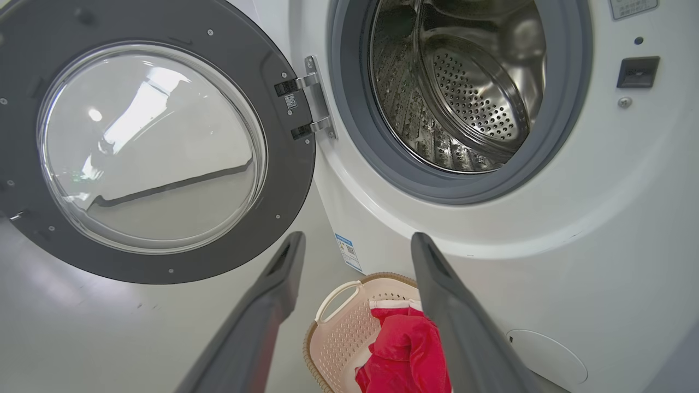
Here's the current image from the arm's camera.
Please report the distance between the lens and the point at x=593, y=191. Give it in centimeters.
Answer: 25.4 centimeters.
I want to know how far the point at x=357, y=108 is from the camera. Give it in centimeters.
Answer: 46.9 centimeters.
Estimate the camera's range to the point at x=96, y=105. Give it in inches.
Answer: 13.4 inches.
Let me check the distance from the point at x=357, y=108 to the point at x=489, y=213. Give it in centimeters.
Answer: 27.9 centimeters.
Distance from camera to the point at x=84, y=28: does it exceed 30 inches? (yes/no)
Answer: No.
